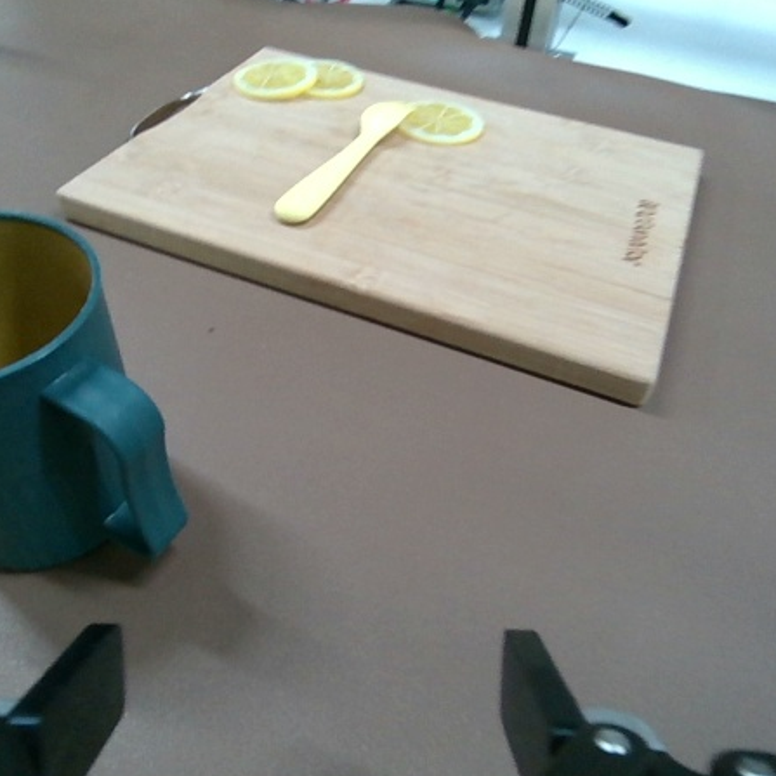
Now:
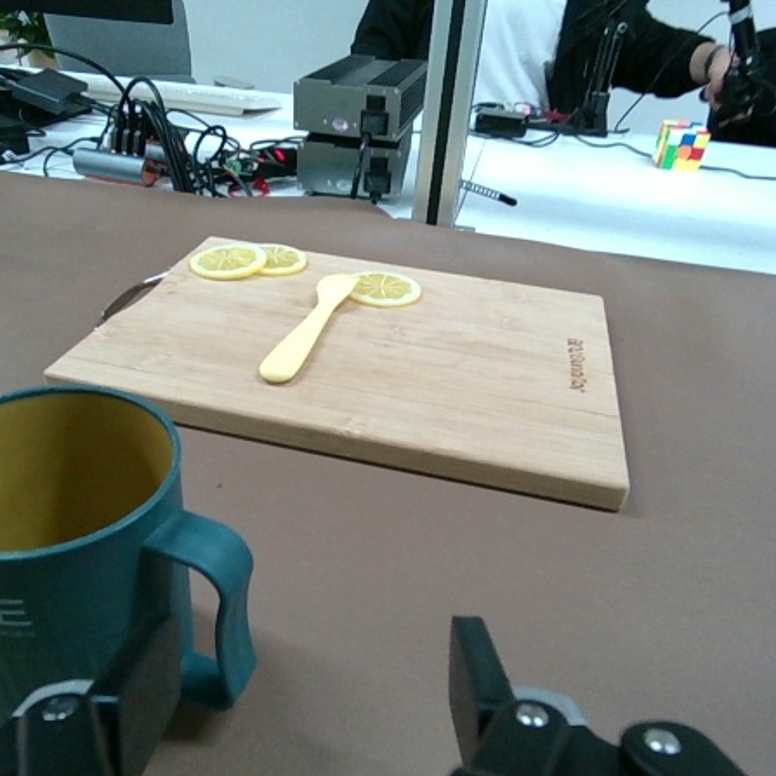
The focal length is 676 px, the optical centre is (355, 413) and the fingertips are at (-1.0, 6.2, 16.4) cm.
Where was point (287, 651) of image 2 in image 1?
[237, 509]
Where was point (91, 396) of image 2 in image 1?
[30, 226]
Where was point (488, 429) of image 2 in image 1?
[511, 298]
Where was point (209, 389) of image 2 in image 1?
[217, 225]
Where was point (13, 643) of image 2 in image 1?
out of view
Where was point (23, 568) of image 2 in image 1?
out of view
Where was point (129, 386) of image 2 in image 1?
[137, 214]
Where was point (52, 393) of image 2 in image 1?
out of view
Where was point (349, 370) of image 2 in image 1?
[374, 216]
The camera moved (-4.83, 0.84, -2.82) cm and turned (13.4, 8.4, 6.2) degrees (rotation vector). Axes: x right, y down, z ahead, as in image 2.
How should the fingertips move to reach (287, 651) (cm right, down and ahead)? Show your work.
In image 1: (237, 509)
Lens distortion: small
Corrected for the turn = (237, 509) rotated by (-13.4, -8.4, -6.2) degrees = (141, 706)
Parallax in x = 141 - 287 = -146 px
Pixels from centre = 141 - 355 = -214 px
Depth = (focal length * move right - pixels from centre * move ahead) / parallax = (676 * (-4.83) - (-214) * (-2.82)) / (-146) = (-3265.08 - 603.48) / (-146) = -3868.56 / (-146) = 26.5 cm
Right of the camera = (x - centre x) * depth / focal length = (287 - 355) * 26.5 / 676 = -2.7 cm
Down from the camera = (y - centre y) * depth / focal length = (651 - 413) * 26.5 / 676 = 9.3 cm
From the fingertips = (right, down, depth) - fingertips = (-2.7, 9.3, 26.5) - (-1.0, 6.2, 16.4) = (-1.7, 3.1, 10.1) cm
If I closed now, would that point be between the fingertips? no
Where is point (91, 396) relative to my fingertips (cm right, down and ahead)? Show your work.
In image 1: (30, 226)
Lens distortion: small
Corrected for the turn = (30, 226) rotated by (-13.4, -8.4, -6.2) degrees = (-101, 423)
Parallax in x = -101 - 91 = -192 px
Pixels from centre = -101 - 355 = -456 px
Depth = (focal length * move right - pixels from centre * move ahead) / parallax = (676 * (-4.83) - (-456) * (-2.82)) / (-192) = (-3265.08 - 1285.92) / (-192) = -4551 / (-192) = 23.7 cm
Right of the camera = (x - centre x) * depth / focal length = (91 - 355) * 23.7 / 676 = -9.3 cm
Down from the camera = (y - centre y) * depth / focal length = (396 - 413) * 23.7 / 676 = -0.6 cm
From the fingertips = (right, down, depth) - fingertips = (-9.3, -0.6, 23.7) - (-1.0, 6.2, 16.4) = (-8.3, -6.8, 7.3) cm
If I closed now, would that point be between the fingertips? no
